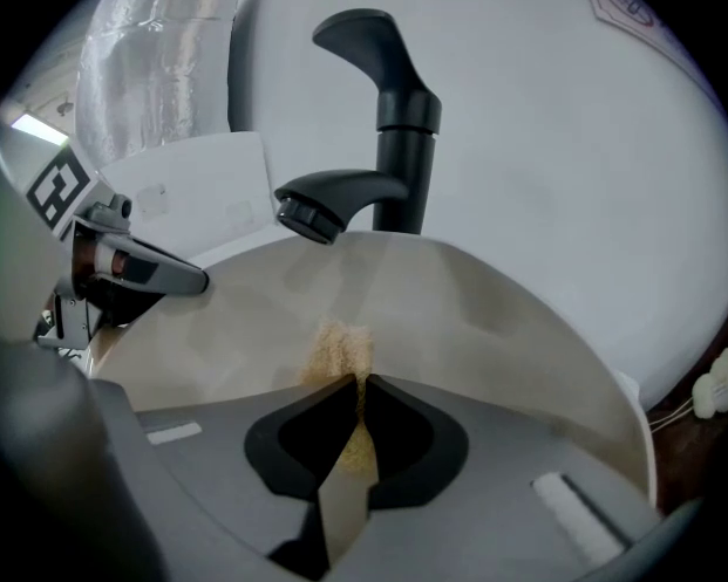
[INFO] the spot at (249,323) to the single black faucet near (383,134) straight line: 19.8 centimetres.
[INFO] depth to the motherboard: Not in the image.
